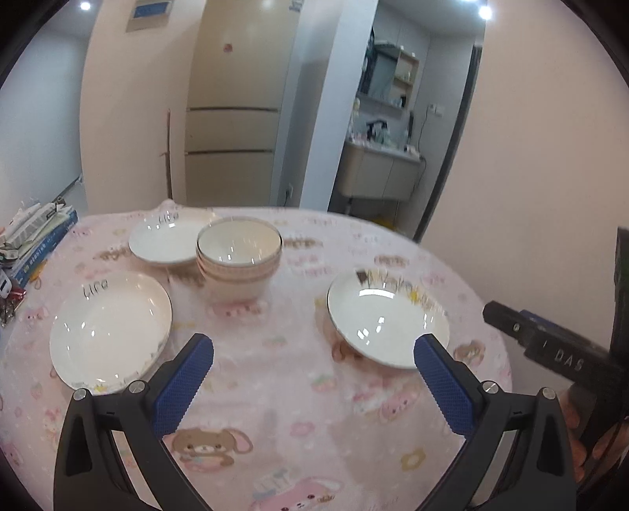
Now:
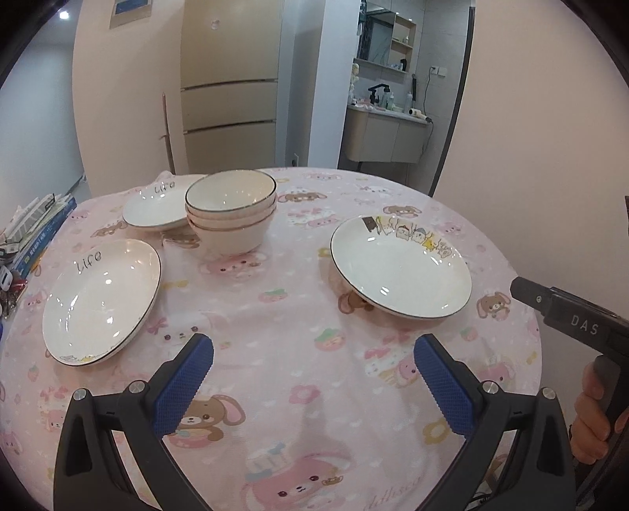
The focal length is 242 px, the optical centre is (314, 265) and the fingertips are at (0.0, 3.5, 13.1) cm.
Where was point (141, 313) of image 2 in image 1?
[154, 351]
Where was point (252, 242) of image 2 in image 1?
[257, 292]
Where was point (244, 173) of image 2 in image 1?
[252, 224]
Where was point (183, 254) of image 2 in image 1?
[189, 294]
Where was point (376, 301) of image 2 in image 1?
[364, 350]
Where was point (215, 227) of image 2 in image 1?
[225, 278]
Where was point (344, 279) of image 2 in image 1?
[336, 329]
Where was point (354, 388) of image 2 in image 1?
[344, 425]
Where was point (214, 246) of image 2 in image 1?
[220, 290]
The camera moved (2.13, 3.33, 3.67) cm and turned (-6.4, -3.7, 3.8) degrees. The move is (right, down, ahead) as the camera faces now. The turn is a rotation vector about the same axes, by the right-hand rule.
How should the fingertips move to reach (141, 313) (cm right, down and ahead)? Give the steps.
Match in image 1: (154, 351)
Lens distortion: too large to triangulate
Depth ~ 21.1 cm
Right of the camera ~ -18.9 cm
Down from the camera ~ 5.2 cm
Offset = (right, down, depth) - fingertips = (-18.9, 5.2, 21.1) - (0.0, 3.5, 13.1) = (-18.9, 1.7, 8.0) cm
Between the fingers? no
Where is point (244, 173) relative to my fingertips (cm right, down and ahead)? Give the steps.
Match in image 1: (252, 224)
Lens distortion: too large to triangulate
Depth ~ 31.7 cm
Right of the camera ~ -10.0 cm
Down from the camera ~ -13.2 cm
Offset = (right, down, depth) - fingertips = (-10.0, -13.2, 31.7) - (0.0, 3.5, 13.1) = (-10.0, -16.7, 18.6) cm
Between the fingers? no
